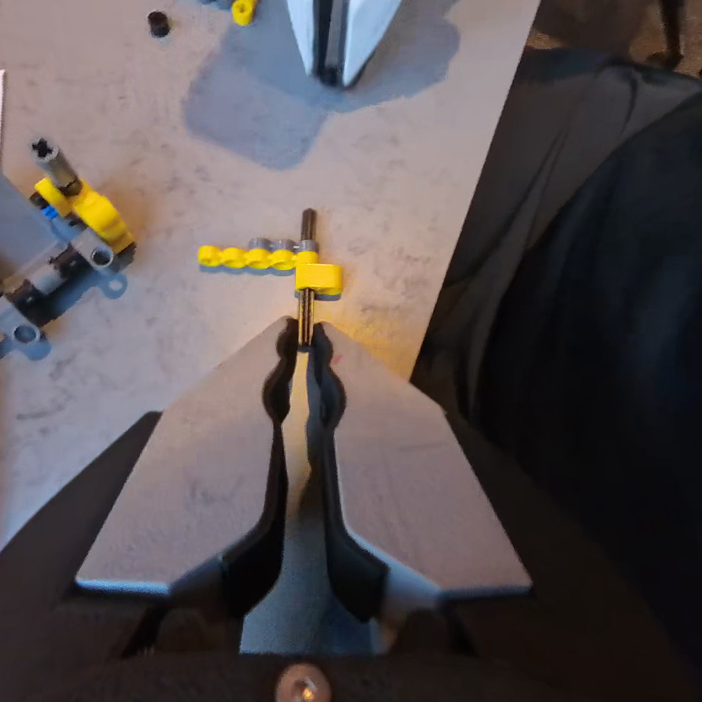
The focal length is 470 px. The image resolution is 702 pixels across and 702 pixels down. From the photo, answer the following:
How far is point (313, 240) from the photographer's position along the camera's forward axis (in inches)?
6.14

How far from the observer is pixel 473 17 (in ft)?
0.638

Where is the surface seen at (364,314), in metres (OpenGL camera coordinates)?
(0.003, 0.012, -0.159)

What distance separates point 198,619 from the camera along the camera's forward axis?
57mm

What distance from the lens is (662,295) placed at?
0.633 ft

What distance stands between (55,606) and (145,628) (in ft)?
0.042

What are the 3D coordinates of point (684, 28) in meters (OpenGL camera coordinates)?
(0.708, 0.693, -1.116)

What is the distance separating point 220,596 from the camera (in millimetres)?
66

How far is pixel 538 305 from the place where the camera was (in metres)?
0.246

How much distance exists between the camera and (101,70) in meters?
0.166

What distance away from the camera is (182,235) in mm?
156

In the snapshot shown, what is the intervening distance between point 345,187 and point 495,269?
13.7 cm

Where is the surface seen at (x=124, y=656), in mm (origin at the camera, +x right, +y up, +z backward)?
(-28, -37, -53)

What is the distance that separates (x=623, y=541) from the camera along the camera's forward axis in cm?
19.0
